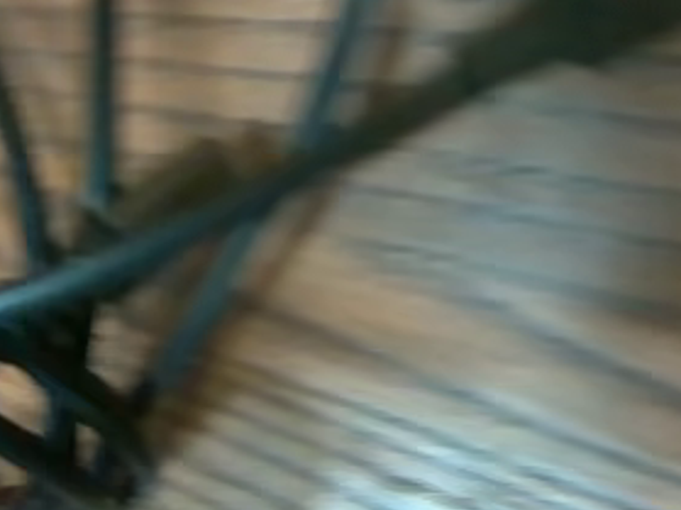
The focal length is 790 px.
Looking at this photo, would you say the spot at <650, 167> is nearer to the camera than the spot at <150, 13>? (yes/no) -> Yes.
Looking at this photo, would you say the spot at <179, 381> is nearer to the camera than the spot at <467, 237>? (yes/no) -> No.
How far is the spot at <389, 362> from me, looking through this camera in meters? Round it. -> 0.11m.
